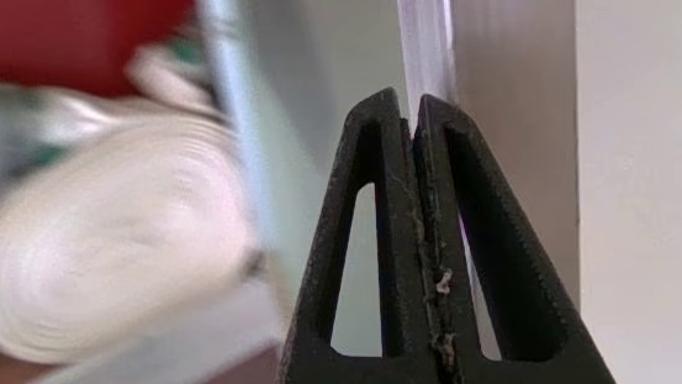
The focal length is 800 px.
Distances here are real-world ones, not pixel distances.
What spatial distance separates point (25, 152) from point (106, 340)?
0.195m

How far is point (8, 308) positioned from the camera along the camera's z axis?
0.714 m

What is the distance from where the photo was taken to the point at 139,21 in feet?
2.667

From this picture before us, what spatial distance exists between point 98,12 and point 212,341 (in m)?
0.345

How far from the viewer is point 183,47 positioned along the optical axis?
77.0cm

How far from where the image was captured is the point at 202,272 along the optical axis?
812 mm

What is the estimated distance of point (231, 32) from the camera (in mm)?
668

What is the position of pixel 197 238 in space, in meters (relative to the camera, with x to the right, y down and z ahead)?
(-0.139, 0.045, 0.790)

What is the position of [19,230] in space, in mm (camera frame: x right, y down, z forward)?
(-281, 33, 706)

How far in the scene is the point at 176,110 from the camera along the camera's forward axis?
2.467 feet

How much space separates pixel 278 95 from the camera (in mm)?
677

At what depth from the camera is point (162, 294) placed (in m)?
0.796

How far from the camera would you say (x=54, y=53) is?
77.6 centimetres

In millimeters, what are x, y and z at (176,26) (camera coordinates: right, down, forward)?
(-171, -174, 835)
